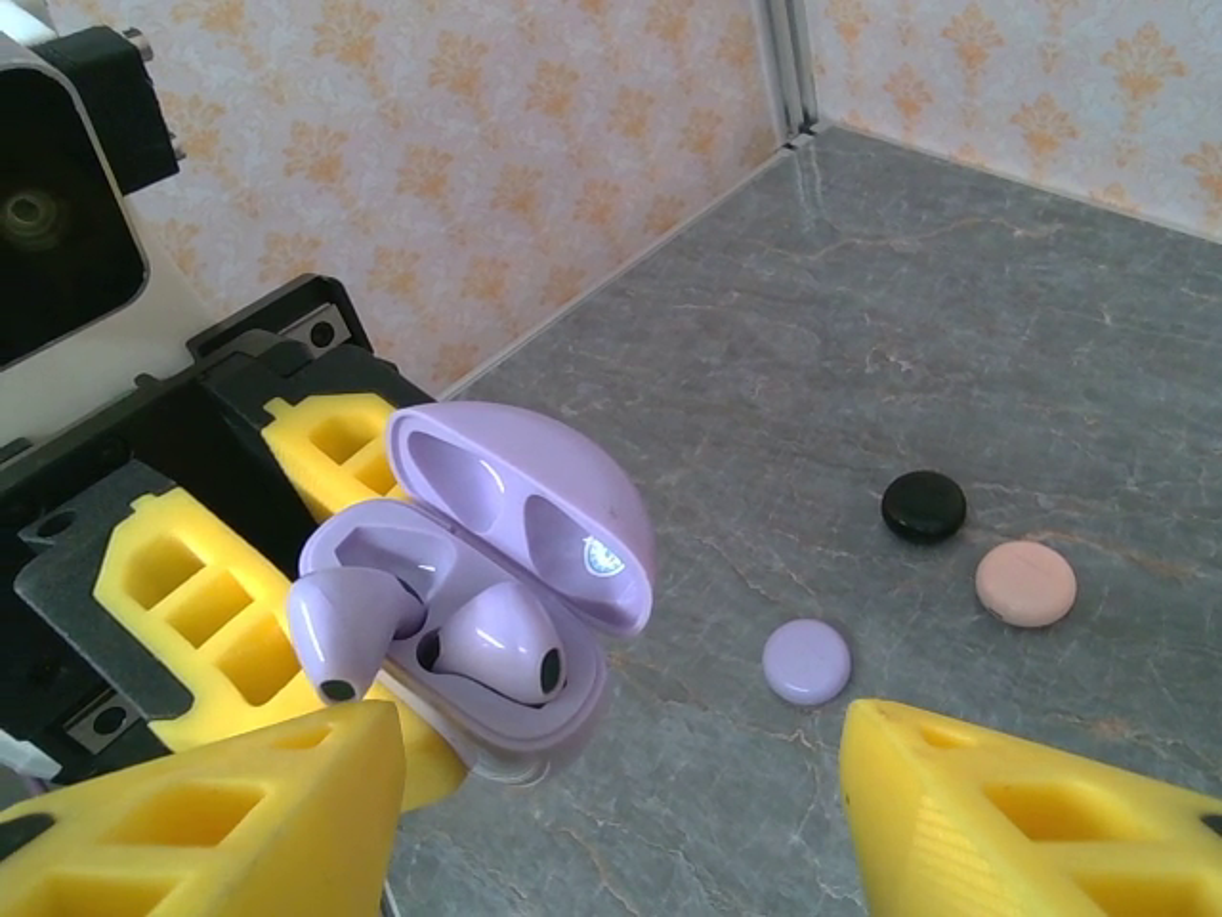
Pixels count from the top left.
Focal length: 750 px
The lilac disc located at (804, 660) and the higher earbud located at (344, 629): which of them is farther from the lens? Format: JSON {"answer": "lilac disc"}
Looking at the picture, what's the actual width of the higher earbud located at (344, 629)? Give it in mm. Format: JSON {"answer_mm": 15}
From this photo, how wide is the lilac disc located at (804, 660)? Give it in mm. Format: JSON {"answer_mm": 50}
Ignore everything else; how wide is the black disc located at (925, 507)? Give it in mm. Format: JSON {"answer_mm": 49}
Could you work out the distance between the lilac disc located at (804, 660) and the pink disc located at (1028, 583)? Give it in mm. Format: JSON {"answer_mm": 128}
How far does the camera sit from the black disc located at (925, 507)? Give it in mm. Format: JSON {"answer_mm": 455}
please estimate depth for the pink disc located at (1028, 583)
Give it in mm. Format: JSON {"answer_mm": 405}
